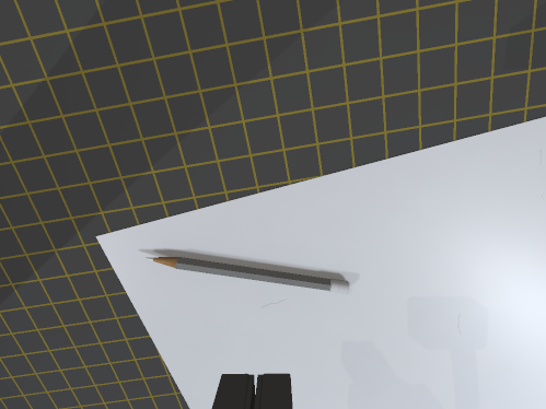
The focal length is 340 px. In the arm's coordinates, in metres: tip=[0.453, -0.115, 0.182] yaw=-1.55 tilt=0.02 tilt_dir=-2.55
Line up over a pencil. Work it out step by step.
Pencil: at (254, 273)
Where the gripper would land: (271, 225)
Gap right in the picture ≈ -0.011 m
Gap up in the picture ≈ -0.031 m
Picture right, in the arm's axes = (cos(yaw), sin(yaw)) = (cos(-1.55), sin(-1.55)) = (0.021, -1.000)
Picture up, in the arm's axes = (-sin(yaw), cos(yaw)) = (1.000, 0.021)
Move = gap right * picture right + gap up * picture up = -0.011 * (0.021, -1.000) + (-0.031) * (1.000, 0.021) = (-0.031, 0.010) m
New position = tip + move = (0.453, -0.115) + (-0.031, 0.010) = (0.422, -0.105) m
Distance to move = sqrt((-0.031)^2 + 0.010^2) = 0.033 m
Lined up to begin with (within 0.02 m)? 0.033 >= 0.02, so no
